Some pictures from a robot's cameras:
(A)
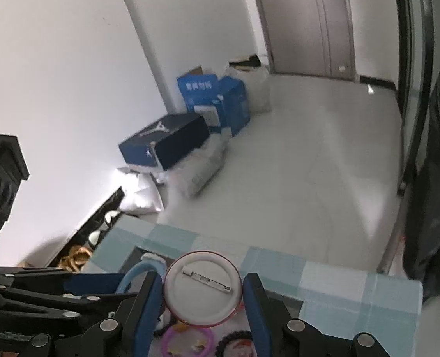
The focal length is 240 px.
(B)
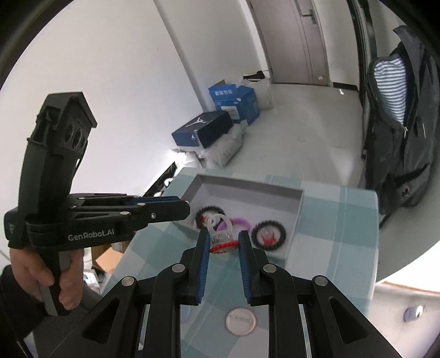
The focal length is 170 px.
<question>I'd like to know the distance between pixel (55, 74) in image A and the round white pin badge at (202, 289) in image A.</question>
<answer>It's about 1.015 metres.</answer>
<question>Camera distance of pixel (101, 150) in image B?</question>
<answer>About 0.748 metres from the camera.</answer>
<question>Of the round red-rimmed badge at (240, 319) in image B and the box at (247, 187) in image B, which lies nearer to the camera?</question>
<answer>The round red-rimmed badge is in front.</answer>
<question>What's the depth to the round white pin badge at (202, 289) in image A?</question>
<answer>Roughly 0.113 metres from the viewpoint.</answer>
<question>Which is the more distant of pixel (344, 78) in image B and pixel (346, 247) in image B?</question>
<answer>Pixel (344, 78) in image B sits farther back.</answer>
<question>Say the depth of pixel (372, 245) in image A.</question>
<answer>That's 0.674 metres.</answer>
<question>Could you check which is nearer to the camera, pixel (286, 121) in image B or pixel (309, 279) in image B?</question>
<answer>Pixel (309, 279) in image B, it seems.</answer>
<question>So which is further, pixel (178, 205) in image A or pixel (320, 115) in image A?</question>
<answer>It would be pixel (320, 115) in image A.</answer>
